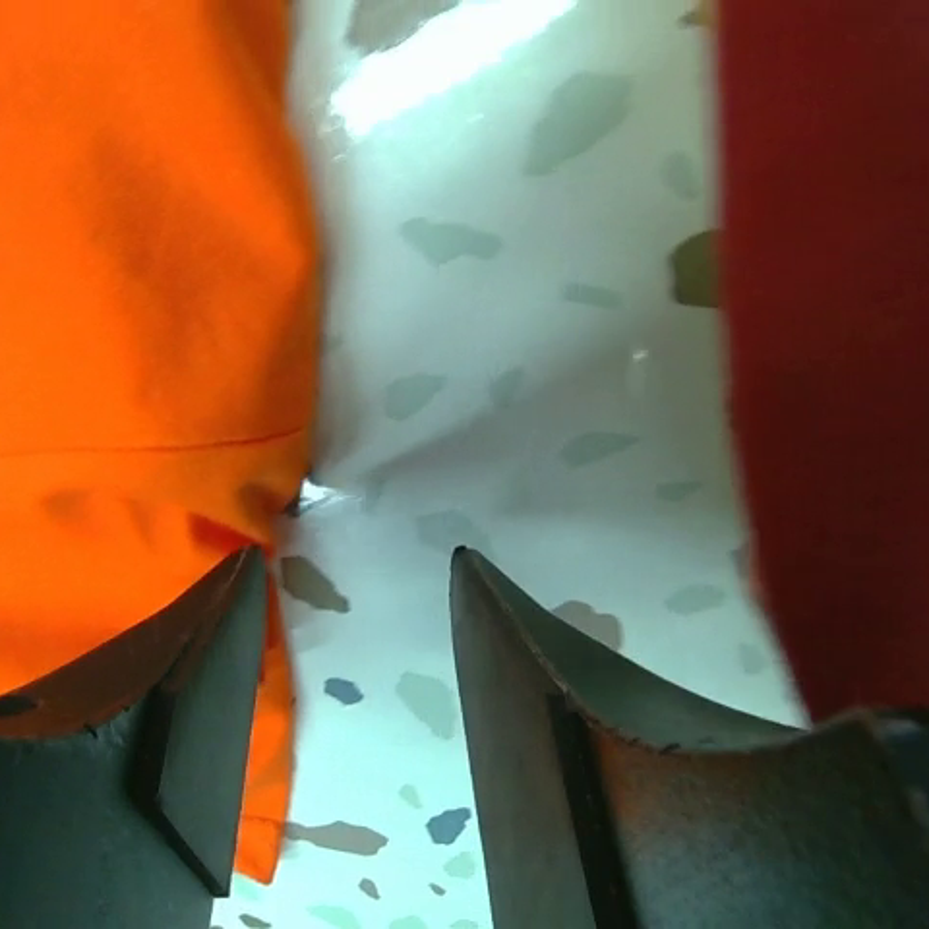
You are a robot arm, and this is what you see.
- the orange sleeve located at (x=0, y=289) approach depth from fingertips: 4.4 centimeters
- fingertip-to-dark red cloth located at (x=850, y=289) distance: 10.2 centimeters
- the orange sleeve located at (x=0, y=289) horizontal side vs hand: left
